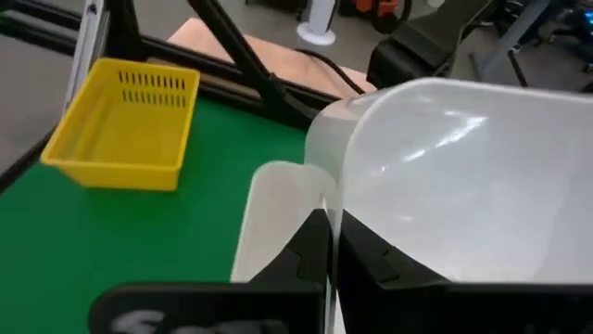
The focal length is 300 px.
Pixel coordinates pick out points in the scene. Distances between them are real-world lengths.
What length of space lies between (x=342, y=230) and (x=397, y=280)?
0.03 metres

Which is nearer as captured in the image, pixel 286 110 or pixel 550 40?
pixel 286 110

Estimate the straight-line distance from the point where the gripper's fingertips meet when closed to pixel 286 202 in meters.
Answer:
0.22

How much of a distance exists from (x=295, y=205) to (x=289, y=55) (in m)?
0.29

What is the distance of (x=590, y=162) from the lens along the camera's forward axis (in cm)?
15.2

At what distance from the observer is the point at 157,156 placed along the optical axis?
0.34 m

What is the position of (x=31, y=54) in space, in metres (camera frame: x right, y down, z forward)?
(-0.362, -0.154, 0.402)

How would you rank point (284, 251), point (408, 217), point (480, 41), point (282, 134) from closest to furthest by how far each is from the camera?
point (284, 251), point (408, 217), point (282, 134), point (480, 41)

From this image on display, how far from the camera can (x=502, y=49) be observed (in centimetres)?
208.9

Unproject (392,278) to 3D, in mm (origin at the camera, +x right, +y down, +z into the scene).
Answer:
(19, 22, 59)

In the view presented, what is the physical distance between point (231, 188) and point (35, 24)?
0.39 metres

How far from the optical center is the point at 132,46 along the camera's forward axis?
395 mm

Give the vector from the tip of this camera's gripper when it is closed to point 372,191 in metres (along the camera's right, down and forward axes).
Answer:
(0.028, -0.006, 0.045)

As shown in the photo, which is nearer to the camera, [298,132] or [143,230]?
[143,230]

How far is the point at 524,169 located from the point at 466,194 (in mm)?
32

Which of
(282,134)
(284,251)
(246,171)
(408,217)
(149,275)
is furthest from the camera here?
(282,134)

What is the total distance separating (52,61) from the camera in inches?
15.86

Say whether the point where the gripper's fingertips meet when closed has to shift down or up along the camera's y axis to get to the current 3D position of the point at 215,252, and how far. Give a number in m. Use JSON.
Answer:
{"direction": "down", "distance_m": 0.063}

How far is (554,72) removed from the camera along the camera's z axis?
229.5 centimetres

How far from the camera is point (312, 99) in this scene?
1.392 ft

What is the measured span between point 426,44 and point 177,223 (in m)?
0.31

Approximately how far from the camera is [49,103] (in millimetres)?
359

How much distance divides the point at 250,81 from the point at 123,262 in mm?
243

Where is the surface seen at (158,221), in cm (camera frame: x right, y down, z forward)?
(-13.8, 5.3, 29.7)

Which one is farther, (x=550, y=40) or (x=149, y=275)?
(x=550, y=40)

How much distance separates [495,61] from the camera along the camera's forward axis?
7.083ft

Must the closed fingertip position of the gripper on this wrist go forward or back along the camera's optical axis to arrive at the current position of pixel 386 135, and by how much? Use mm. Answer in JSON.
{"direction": "forward", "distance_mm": 33}
